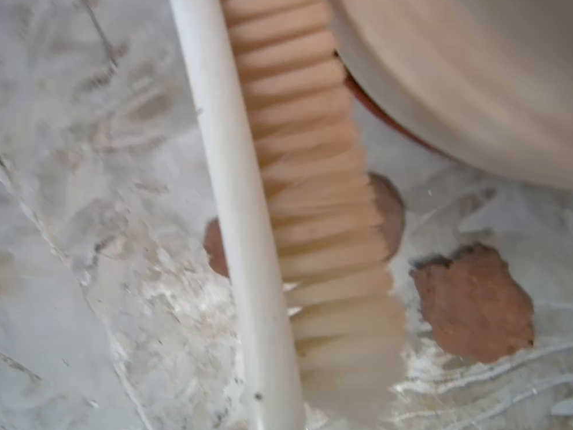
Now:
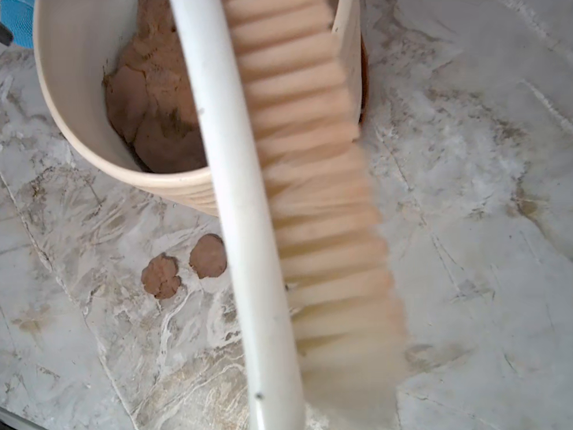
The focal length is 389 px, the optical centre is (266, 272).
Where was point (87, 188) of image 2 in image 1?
[81, 16]
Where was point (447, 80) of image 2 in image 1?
out of view
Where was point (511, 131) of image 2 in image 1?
out of view
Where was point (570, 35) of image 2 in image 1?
out of view
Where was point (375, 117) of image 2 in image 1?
out of view
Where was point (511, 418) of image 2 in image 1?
out of view
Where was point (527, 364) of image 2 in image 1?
out of view
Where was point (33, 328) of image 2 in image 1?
out of view
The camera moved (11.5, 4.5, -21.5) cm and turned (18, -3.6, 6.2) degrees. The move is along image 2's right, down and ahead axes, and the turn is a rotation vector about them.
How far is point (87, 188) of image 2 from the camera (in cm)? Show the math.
Match in image 1: (81, 16)
Lens distortion: small, but non-square pixels can throw off triangulation
Depth by eye: about 44.0 cm
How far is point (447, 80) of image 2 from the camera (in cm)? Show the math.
Match in image 1: out of view, so can't triangulate
Depth by eye: about 33.7 cm
